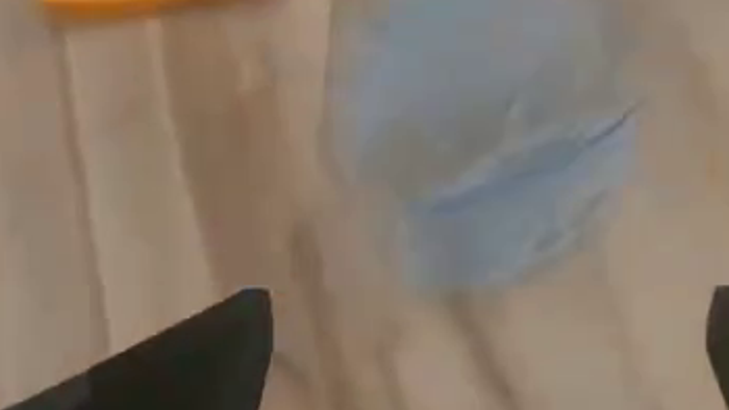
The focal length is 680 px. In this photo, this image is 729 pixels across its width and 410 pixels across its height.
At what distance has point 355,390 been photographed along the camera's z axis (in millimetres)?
279

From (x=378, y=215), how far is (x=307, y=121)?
0.059 m

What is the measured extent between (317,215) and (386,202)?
0.031 meters

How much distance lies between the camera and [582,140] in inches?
11.67

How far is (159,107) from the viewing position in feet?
1.118

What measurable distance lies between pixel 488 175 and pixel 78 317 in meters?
0.193

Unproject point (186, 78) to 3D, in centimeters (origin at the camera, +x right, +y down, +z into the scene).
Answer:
(-8.8, -6.3, 34.4)

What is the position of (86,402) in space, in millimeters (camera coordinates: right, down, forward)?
(-27, 19, 69)

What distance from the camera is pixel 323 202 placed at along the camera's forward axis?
308 mm

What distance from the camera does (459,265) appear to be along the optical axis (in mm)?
288

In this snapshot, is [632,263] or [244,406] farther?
[632,263]

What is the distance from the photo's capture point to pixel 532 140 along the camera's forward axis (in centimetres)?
30.0

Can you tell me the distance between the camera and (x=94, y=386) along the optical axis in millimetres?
73

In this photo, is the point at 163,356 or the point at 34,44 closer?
the point at 163,356

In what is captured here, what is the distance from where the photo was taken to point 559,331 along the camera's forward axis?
272 mm

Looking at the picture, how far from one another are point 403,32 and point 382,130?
54 millimetres

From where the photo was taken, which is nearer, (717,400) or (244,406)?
(244,406)

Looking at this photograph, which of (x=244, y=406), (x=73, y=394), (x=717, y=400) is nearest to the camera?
(x=73, y=394)

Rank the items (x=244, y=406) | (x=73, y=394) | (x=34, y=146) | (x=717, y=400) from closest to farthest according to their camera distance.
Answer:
1. (x=73, y=394)
2. (x=244, y=406)
3. (x=717, y=400)
4. (x=34, y=146)

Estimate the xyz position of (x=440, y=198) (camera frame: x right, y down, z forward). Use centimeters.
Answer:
(3.4, -0.3, 29.9)

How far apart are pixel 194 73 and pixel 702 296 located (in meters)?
0.258

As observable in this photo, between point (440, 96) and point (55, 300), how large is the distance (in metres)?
0.198

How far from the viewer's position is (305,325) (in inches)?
11.47
